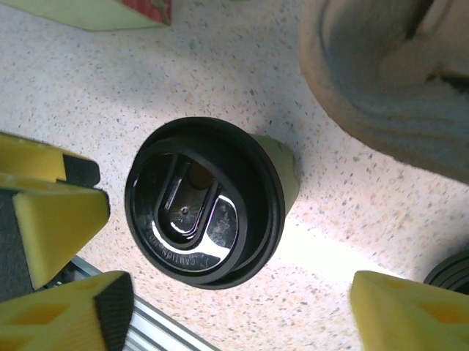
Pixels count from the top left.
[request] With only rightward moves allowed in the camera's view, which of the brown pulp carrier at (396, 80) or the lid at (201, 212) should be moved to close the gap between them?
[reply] The lid
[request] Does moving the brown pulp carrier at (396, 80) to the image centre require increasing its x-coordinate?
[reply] No
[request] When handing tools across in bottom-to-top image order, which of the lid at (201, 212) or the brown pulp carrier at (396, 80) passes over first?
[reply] The lid
